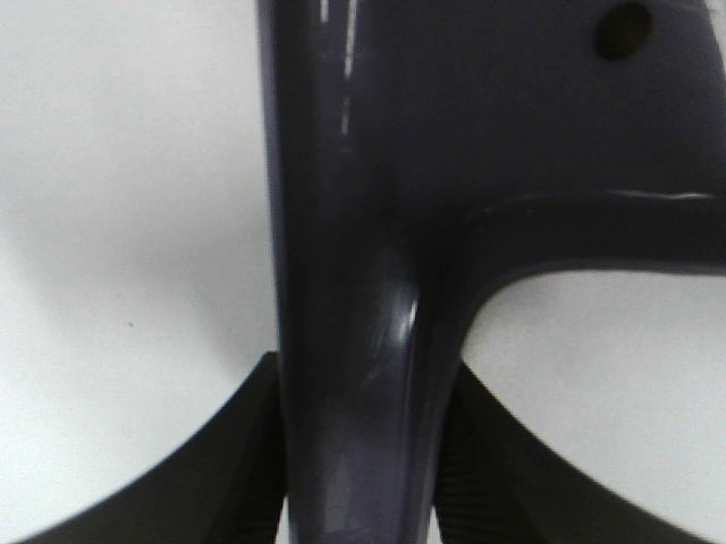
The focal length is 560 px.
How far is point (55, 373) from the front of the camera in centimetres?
12.5

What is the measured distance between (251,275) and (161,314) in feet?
0.071

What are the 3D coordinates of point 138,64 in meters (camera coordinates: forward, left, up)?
(0.092, 0.036, 0.030)

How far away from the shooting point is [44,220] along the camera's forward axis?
107 millimetres

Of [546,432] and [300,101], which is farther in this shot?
[546,432]

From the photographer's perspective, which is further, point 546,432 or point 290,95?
point 546,432

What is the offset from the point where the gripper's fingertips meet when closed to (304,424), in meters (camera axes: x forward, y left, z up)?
(0.005, 0.013, -0.008)

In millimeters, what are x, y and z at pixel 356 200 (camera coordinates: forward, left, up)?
(108, 1, 9)

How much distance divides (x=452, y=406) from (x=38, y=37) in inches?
3.61

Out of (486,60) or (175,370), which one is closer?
(486,60)

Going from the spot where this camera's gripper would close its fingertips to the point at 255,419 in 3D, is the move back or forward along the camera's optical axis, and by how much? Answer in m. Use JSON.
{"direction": "back", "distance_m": 0.033}

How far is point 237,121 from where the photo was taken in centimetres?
9.6

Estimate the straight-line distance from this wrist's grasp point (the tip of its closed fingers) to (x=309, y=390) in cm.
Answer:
1.2

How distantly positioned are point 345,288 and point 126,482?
7.8cm

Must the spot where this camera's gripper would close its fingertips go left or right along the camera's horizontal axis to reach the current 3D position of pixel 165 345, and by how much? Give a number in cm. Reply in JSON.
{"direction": "left", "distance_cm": 4.1}

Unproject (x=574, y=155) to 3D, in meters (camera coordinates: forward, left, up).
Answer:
(0.103, -0.039, 0.017)

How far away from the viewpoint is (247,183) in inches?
3.96

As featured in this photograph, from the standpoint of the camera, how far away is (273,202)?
10.8cm

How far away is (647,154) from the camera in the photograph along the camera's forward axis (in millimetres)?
103

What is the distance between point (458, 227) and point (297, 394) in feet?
0.169

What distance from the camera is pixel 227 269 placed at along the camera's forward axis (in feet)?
0.358

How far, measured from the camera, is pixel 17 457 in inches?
5.46

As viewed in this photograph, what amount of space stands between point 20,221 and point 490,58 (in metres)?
0.092

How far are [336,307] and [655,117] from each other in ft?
0.227

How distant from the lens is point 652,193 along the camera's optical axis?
0.346ft
